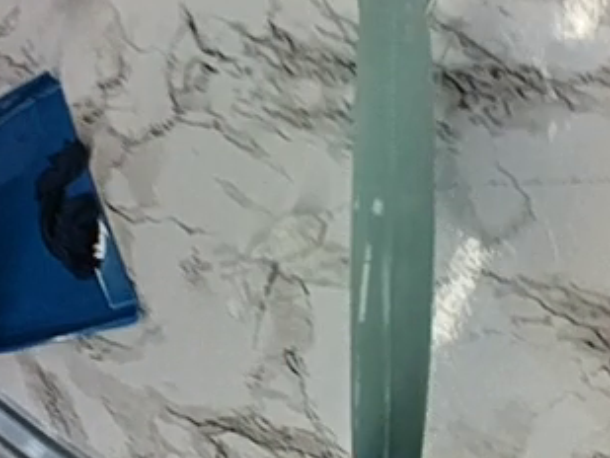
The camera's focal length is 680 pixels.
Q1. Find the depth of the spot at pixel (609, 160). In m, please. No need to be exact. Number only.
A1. 0.23

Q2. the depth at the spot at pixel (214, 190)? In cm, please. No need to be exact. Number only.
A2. 29

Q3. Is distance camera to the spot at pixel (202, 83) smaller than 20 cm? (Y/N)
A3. N

